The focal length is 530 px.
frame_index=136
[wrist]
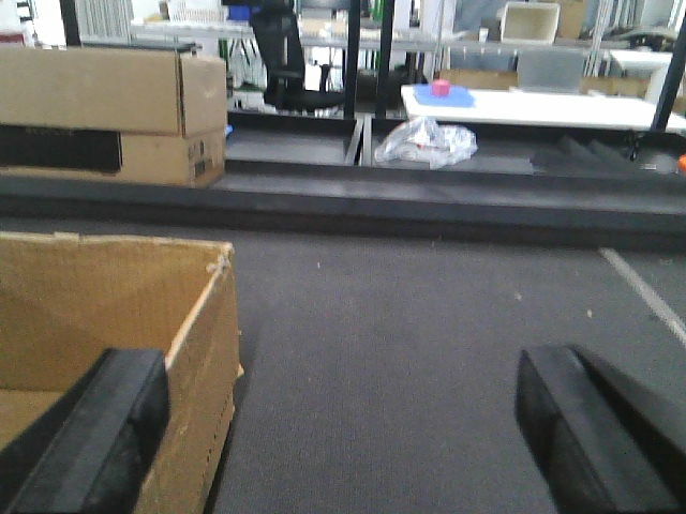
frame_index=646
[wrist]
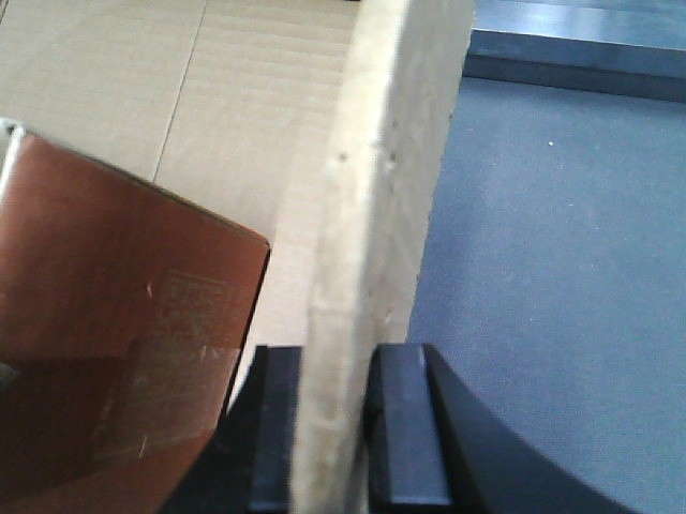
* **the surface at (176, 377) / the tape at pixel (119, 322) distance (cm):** 4.6
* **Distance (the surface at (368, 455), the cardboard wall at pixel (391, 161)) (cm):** 5.1
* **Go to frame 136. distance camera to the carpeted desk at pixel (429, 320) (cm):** 69.0
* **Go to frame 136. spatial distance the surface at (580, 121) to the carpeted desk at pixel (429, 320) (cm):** 154.6
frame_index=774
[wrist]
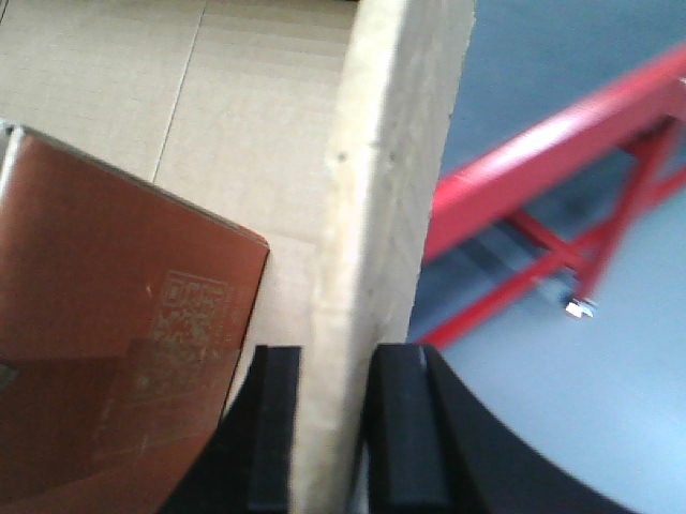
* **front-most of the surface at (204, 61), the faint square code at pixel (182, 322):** faint square code at pixel (182, 322)
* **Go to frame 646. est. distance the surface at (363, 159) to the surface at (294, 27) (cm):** 24.4
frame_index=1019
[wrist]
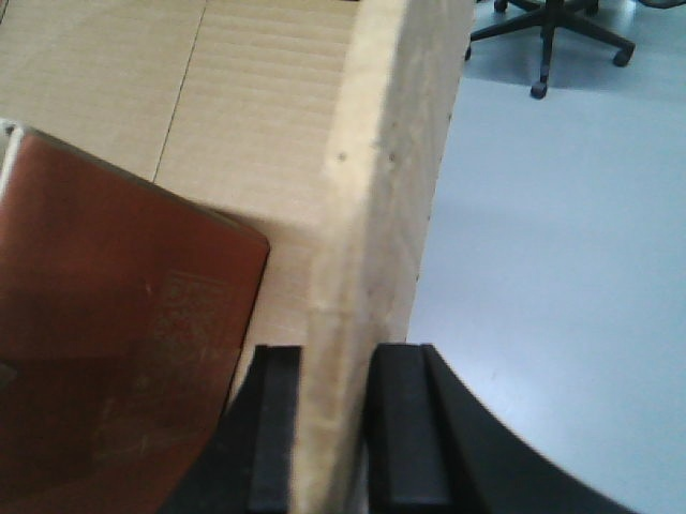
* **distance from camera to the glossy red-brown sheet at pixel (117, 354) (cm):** 23.2
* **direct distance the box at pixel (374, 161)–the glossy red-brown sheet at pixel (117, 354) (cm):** 19.1
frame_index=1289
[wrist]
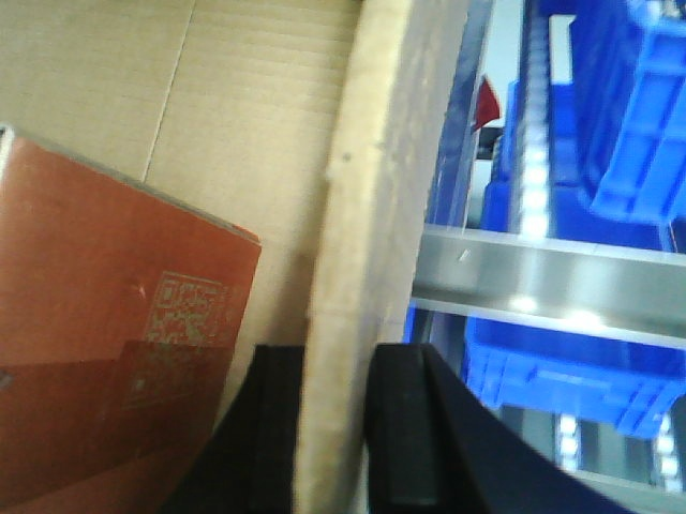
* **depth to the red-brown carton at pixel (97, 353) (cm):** 14.3
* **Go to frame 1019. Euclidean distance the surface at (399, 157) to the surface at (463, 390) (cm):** 4.4
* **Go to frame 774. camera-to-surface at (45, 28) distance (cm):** 32.9
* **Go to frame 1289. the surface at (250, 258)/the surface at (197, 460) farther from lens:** surface at (250, 258)
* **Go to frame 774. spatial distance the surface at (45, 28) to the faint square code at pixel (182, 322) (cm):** 23.9
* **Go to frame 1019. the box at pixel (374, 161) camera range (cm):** 8.4
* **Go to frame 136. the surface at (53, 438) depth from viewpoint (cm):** 8.1
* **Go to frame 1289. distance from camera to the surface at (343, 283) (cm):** 8.1
